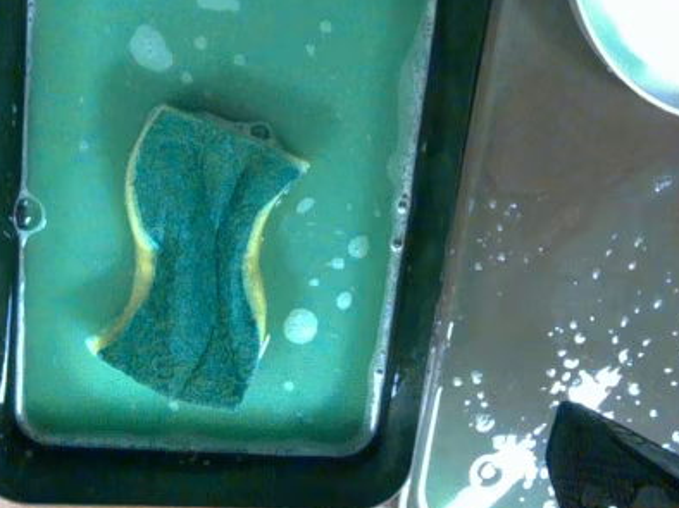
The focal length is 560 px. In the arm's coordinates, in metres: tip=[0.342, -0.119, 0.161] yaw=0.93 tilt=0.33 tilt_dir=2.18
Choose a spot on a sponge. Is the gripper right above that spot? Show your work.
Sponge: pixel (199, 264)
Spot straight below the gripper: (239, 268)
Offset right in the image ≈ -0.017 m
Offset up in the image ≈ 0.002 m
Image right, in the arm's axes = (cos(yaw), sin(yaw)) = (cos(0.93), sin(0.93)) = (0.598, 0.802)
Image up, in the arm's axes = (-sin(yaw), cos(yaw)) = (-0.802, 0.598)
Move = offset right × image right + offset up × image up = -0.017 × (0.598, 0.802) + 0.002 × (-0.802, 0.598) = (-0.012, -0.012) m
New position = tip + move = (0.342, -0.119) + (-0.012, -0.012) = (0.330, -0.131) m
Length of the move = √((-0.012)² + (-0.012)²) = 0.017 m
Lined up (within 0.02 m)? 0.017 < 0.02, so yes
